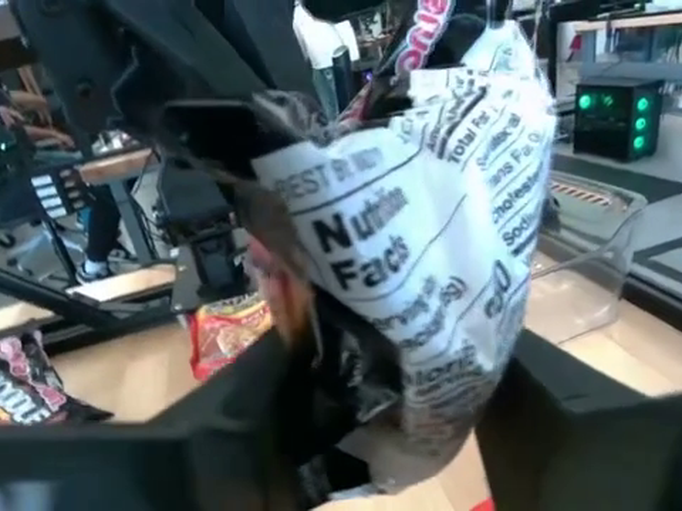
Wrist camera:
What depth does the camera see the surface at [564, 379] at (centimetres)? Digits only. 6.3
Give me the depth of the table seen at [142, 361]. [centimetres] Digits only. 48.2
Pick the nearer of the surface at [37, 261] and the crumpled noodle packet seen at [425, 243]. crumpled noodle packet seen at [425, 243]
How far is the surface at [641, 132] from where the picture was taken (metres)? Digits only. 2.905
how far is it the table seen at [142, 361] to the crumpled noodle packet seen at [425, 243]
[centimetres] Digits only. 49.0
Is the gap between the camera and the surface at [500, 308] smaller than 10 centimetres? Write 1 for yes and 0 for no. 1
